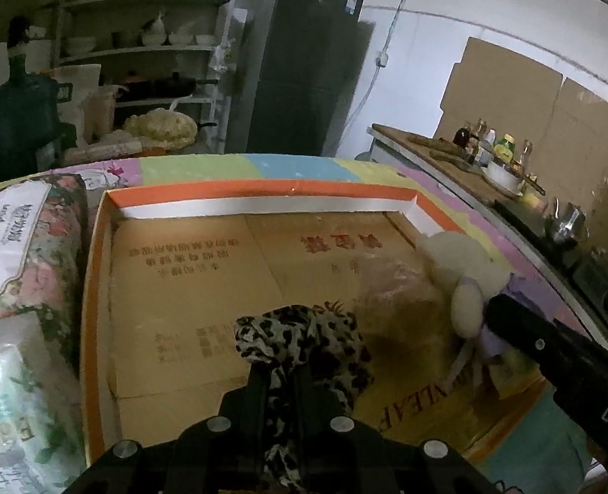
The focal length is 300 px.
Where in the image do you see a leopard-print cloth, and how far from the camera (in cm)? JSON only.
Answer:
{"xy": [310, 342], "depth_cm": 11.7}

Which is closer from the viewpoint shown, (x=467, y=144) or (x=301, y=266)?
(x=301, y=266)

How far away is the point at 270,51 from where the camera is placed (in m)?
1.47

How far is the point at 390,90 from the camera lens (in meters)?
1.69

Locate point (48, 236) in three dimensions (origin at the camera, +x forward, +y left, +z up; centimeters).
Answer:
(10.3, 11.6, 0.9)

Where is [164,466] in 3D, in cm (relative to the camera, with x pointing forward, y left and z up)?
(5.5, 3.5, -5.4)

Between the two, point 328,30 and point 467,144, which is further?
point 328,30

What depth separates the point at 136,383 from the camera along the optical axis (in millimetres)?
113

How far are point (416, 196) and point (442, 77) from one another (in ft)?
4.95

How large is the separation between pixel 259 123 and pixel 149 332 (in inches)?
71.26

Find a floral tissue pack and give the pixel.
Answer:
[13,248]

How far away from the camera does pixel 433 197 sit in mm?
421

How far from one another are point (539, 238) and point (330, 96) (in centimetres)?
163.8

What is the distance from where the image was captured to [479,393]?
153 mm

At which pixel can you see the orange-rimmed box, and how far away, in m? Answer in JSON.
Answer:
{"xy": [255, 185], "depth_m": 0.229}

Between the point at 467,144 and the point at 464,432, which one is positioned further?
the point at 467,144

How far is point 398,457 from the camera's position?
0.205 ft

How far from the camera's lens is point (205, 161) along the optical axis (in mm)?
328

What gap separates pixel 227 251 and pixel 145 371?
0.331 ft

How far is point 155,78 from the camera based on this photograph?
5.121ft
